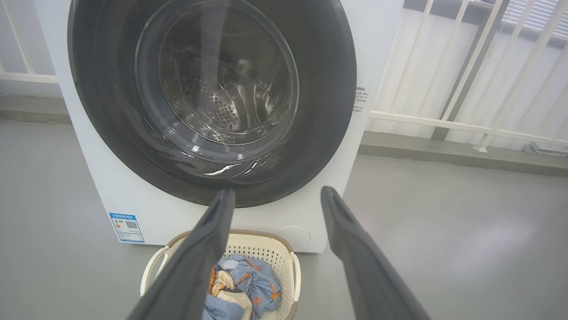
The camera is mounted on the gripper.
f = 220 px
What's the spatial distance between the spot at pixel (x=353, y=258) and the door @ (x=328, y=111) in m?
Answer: Straight line: 0.313 m.
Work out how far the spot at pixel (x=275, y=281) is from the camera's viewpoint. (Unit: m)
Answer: Depth: 0.498 m.
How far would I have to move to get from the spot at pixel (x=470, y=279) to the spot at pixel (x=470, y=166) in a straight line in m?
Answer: I get 0.855 m.
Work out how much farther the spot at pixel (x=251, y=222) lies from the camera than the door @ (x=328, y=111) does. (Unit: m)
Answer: By about 0.173 m.
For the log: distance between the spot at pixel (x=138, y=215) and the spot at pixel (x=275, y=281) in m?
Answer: I get 0.354 m.
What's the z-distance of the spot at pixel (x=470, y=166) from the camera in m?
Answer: Around 1.210 m.
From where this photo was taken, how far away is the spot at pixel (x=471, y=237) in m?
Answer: Roughly 0.735 m from the viewpoint.
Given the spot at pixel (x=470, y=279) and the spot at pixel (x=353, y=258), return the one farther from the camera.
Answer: The spot at pixel (x=470, y=279) is further away.
